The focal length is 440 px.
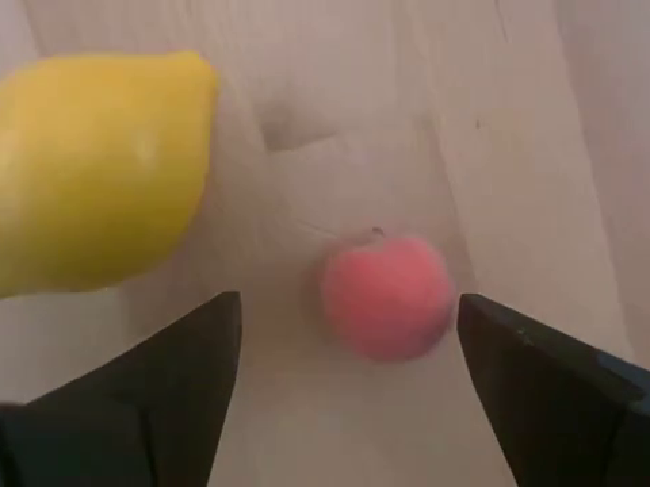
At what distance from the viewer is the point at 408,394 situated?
13.1cm

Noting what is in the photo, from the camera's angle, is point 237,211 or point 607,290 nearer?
point 237,211

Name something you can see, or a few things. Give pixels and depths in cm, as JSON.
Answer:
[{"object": "small pink fruit", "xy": [385, 298], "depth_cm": 11.0}]

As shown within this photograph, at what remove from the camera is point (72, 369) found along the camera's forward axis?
0.114m

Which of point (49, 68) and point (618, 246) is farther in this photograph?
point (618, 246)

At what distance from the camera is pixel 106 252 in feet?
0.261

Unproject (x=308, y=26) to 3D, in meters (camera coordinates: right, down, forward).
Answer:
(-0.005, -0.061, 0.123)

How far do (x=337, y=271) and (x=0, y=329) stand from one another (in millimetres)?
89

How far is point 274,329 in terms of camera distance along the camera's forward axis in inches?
4.85

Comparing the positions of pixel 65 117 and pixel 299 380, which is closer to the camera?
pixel 65 117

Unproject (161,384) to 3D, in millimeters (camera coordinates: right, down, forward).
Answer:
(-22, 19, 59)

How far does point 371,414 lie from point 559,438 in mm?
64

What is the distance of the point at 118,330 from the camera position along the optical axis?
116 mm

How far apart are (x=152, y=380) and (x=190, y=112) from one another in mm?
52

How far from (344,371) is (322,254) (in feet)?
0.113

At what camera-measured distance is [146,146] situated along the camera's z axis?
0.259 feet

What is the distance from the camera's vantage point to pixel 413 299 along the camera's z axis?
4.31 inches

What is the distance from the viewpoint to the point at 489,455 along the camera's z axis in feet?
0.447
